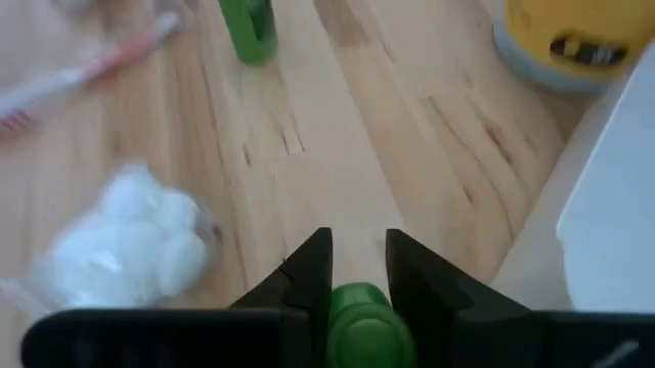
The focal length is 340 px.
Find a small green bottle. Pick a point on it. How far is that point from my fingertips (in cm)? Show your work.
Where the fingertips would meet: pixel (361, 243), depth ~ 10.9 cm
Small green bottle: pixel (249, 19), depth ~ 22.3 cm
Ahead = object depth - fingertip depth = 22.3 - 10.9 = 11.4 cm
Right of the fingertips ~ -6.4 cm
Down from the fingertips ~ -13.0 cm
Distance = sqrt(ahead**2 + right**2 + down**2) = sqrt(11.4**2 + (-6.4)**2 + (-13.0)**2) = 18.4 cm
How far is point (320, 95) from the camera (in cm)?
24.1
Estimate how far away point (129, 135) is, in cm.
23.1
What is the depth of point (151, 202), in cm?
17.8
